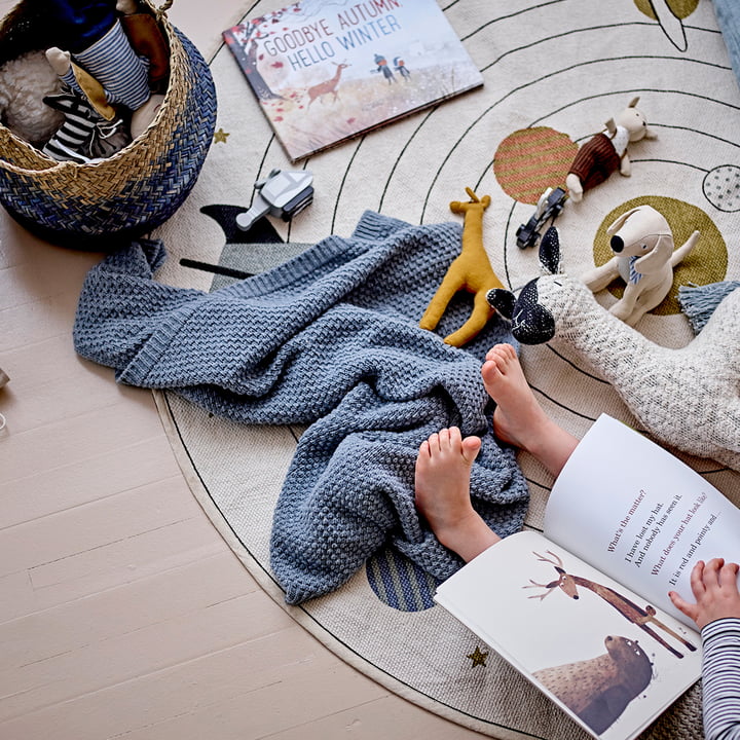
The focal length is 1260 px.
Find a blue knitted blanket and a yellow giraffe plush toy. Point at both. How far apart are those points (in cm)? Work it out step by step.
Blue knitted blanket: at (321, 381), depth ≈ 160.2 cm
Yellow giraffe plush toy: at (467, 274), depth ≈ 164.0 cm
Gap in the image plane ≈ 23.4 cm
Depth gap = 164.0 − 160.2 = 3.8 cm
Distance = √(gap in the image plane² + depth gap²) = √(23.4² + 3.8²) = 23.7 cm
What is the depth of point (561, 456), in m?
1.572
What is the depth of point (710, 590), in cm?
146.2
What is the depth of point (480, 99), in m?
1.755
